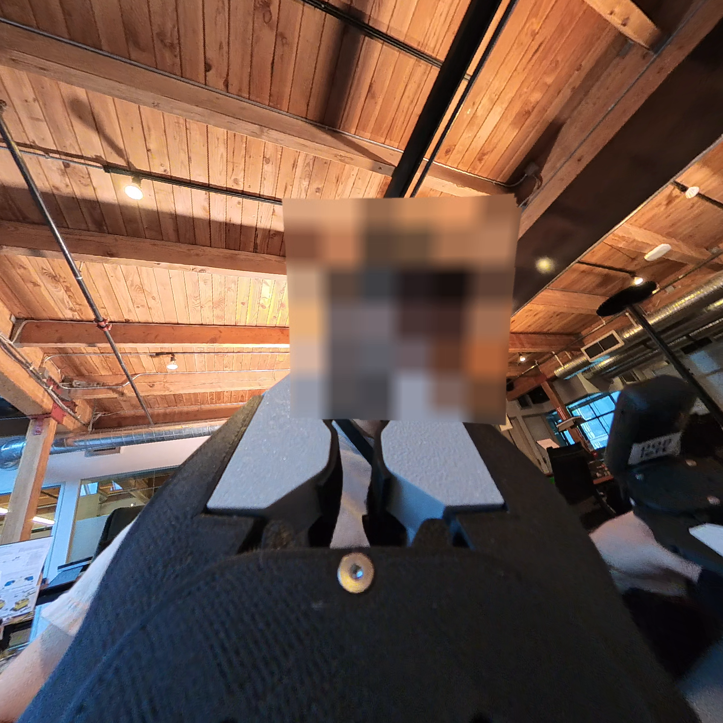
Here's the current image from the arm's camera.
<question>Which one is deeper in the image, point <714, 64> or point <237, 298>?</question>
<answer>point <237, 298></answer>
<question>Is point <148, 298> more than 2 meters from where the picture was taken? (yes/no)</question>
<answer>yes</answer>
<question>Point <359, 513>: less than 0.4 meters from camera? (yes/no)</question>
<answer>yes</answer>
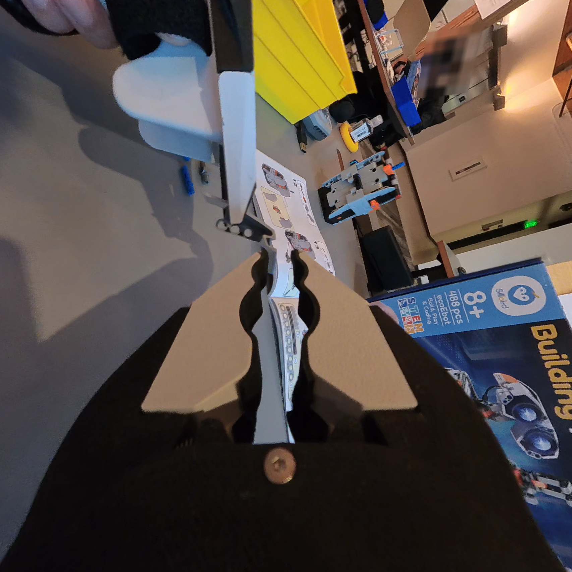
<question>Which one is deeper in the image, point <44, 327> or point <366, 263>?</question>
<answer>point <366, 263></answer>
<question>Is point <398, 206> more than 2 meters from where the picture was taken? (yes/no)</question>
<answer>yes</answer>
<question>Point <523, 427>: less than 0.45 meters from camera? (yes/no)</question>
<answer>yes</answer>
